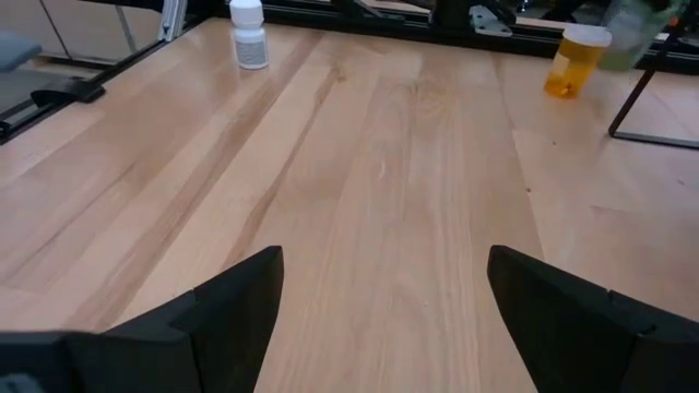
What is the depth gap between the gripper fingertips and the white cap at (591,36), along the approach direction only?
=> 29.9 centimetres in the pointing direction.
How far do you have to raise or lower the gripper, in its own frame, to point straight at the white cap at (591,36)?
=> Shift 8.5 centimetres up.
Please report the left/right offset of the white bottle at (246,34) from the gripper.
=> About 12.5 centimetres to the left, I think.
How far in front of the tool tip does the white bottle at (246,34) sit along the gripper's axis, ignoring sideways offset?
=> Still 32.1 centimetres.
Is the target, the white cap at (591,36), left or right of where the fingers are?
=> Confirmed: right.
